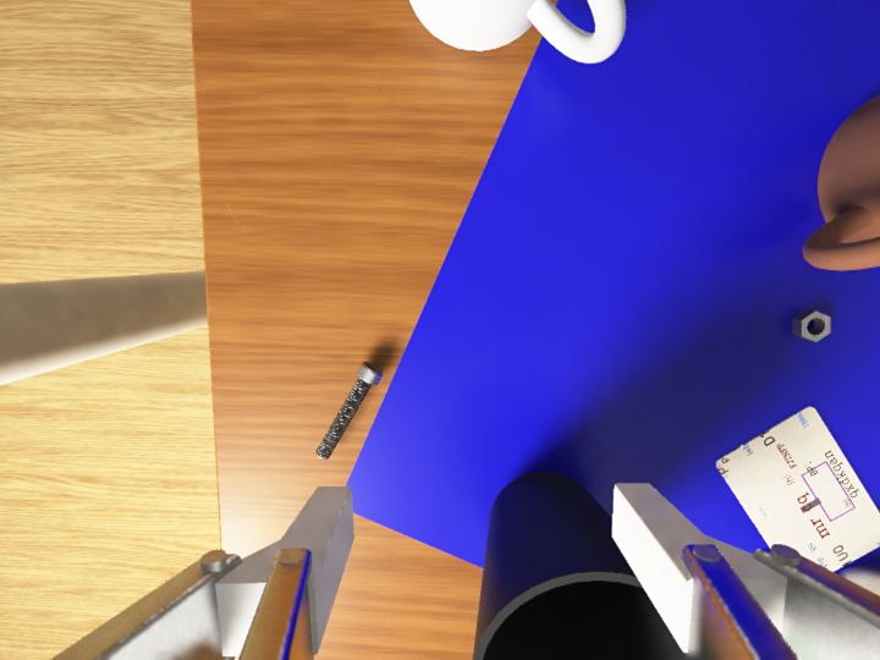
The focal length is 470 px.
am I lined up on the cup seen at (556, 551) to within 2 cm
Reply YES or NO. NO
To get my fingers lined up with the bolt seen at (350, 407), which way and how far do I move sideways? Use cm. left 5.6 cm
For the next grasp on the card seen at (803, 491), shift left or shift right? right
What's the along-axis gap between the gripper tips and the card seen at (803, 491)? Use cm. 10.6 cm
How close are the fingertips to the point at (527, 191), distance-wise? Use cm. 15.1 cm
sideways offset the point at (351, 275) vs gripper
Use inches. left 2.2 in
